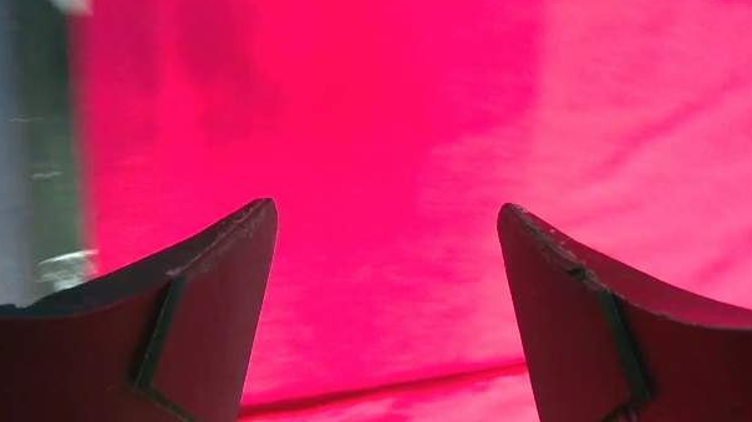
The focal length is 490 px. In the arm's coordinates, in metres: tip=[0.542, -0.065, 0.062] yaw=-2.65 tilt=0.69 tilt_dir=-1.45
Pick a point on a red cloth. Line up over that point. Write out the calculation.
Red cloth: pixel (387, 96)
Going straight down, the gripper lands at: (357, 173)
Offset right in the picture ≈ 0.012 m
Offset up in the picture ≈ 0.029 m
Picture right, in the arm's axes = (cos(yaw), sin(yaw)) = (cos(-2.65), sin(-2.65)) = (-0.882, -0.472)
Picture up, in the arm's axes = (-sin(yaw), cos(yaw)) = (0.472, -0.882)
Move = offset right × picture right + offset up × picture up = 0.012 × (-0.882, -0.472) + 0.029 × (0.472, -0.882) = (0.003, -0.031) m
New position = tip + move = (0.542, -0.065) + (0.003, -0.031) = (0.545, -0.096) m
Distance to move = √(0.003² + (-0.031)²) = 0.031 m
Already lined up (within 0.02 m)? 0.031 ≥ 0.02, so no
